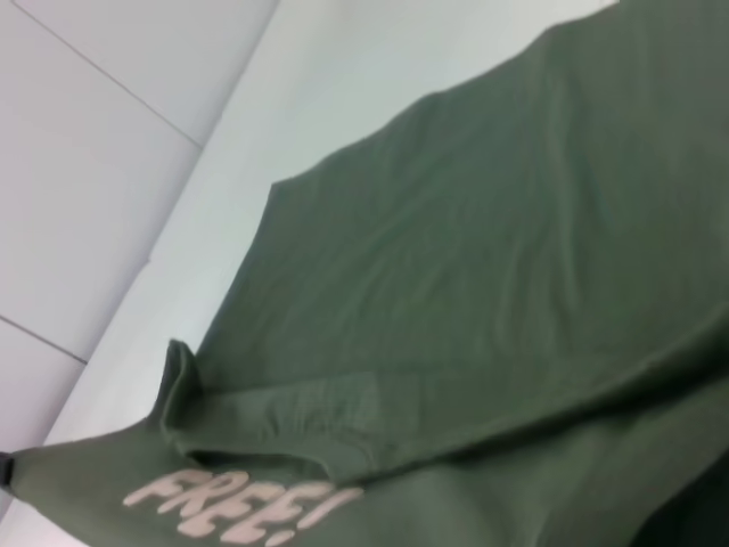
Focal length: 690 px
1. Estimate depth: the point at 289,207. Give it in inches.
27.8 inches
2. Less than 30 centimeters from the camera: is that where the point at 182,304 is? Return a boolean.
false
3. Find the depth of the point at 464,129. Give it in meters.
0.530 meters
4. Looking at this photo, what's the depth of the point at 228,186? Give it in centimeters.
90.6 centimeters
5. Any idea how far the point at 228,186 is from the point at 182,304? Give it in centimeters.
19.6 centimeters
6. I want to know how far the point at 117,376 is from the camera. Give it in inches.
31.8 inches
